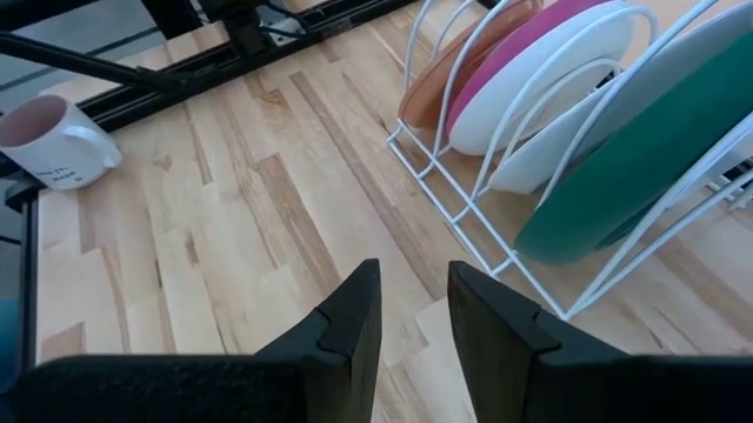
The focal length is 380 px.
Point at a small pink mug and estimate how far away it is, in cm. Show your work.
Position in the image: (53, 140)
Edges: (30, 174), (84, 113)
Size in pixels = √((84 - 30)² + (174 - 113)²) = 81 px
Real size ≈ 10.1 cm
Depth = focal length · real size / size in pixels = 380 · 10.1 / 81 = 47.4 cm
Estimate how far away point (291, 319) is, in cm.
38.4
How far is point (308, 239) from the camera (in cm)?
43.2
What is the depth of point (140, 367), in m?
0.035
